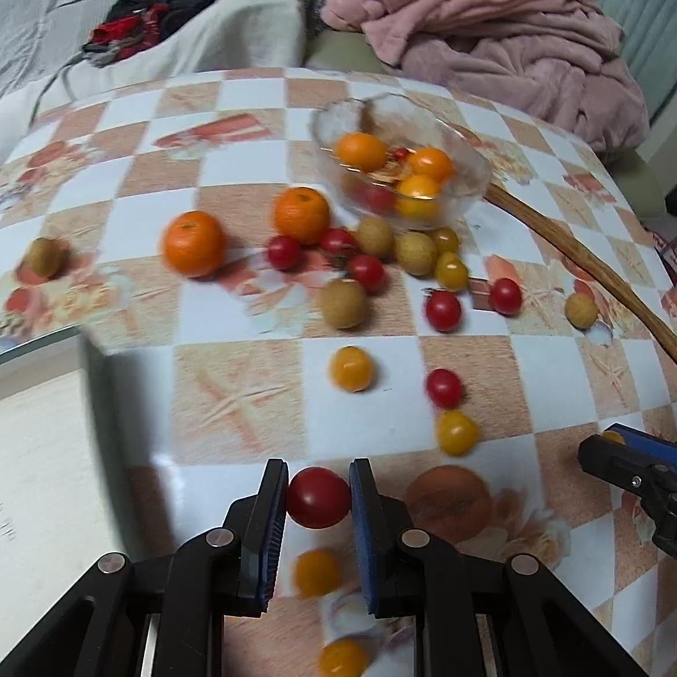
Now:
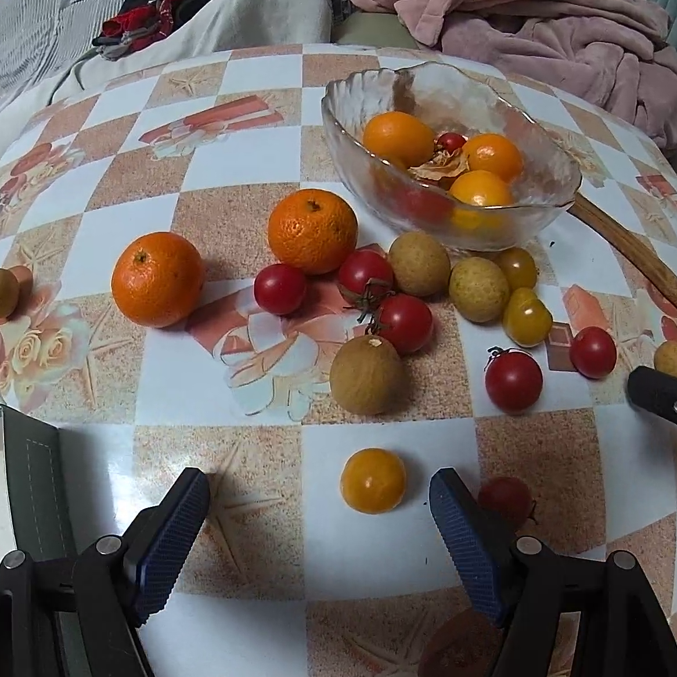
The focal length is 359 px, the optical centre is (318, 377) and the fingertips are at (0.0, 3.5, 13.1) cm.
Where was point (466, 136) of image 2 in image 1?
[412, 149]
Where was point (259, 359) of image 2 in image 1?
[268, 298]
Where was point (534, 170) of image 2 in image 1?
[461, 173]
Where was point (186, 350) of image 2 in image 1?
[213, 293]
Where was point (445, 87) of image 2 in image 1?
[398, 111]
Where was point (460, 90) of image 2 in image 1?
[409, 114]
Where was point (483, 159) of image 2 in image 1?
[423, 166]
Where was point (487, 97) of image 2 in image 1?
[429, 120]
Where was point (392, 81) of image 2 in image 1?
[358, 109]
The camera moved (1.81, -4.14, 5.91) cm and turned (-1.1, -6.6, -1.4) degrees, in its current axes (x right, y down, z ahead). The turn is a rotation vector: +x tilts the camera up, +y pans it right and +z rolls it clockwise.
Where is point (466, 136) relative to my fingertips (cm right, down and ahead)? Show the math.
In image 1: (412, 149)
Lens distortion: too large to triangulate
Depth by eye ≈ 17.4 cm
Right of the camera ≈ 9.3 cm
Down from the camera ≈ -15.2 cm
Offset = (right, down, depth) − fingertips = (9.3, -15.2, 17.4) − (0.0, 3.5, 13.1) = (9.3, -18.7, 4.3) cm
Would closing now pinch that exact spot? no
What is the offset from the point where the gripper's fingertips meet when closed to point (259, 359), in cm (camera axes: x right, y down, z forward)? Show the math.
In image 1: (268, 298)
Lens distortion: small
Corrected for the turn = (268, 298) rotated by (1.1, 6.6, 1.4) degrees = (312, 291)
Disparity in y = 291 − 359 = -68 px
Pixels from centre = 291 − 377 = -86 px
Depth = (focal length × move down − pixels from centre × move ahead) ÷ disparity = (359 × (-4.14) − (-86) × 5.91) ÷ (-68) = (-1486.26 − (-508.26)) ÷ (-68) = -978 ÷ (-68) = 14.4 cm
Right of the camera = (x − centre x) × depth ÷ focal length = (259 − 318) × 14.4 ÷ 359 = -2.4 cm
Down from the camera = (y − centre y) × depth ÷ focal length = (359 − 377) × 14.4 ÷ 359 = -0.7 cm
Offset = (right, down, depth) − fingertips = (-2.4, -0.7, 14.4) − (0.0, 3.5, 13.1) = (-2.4, -4.2, 1.3) cm
Would closing now pinch that exact spot? no
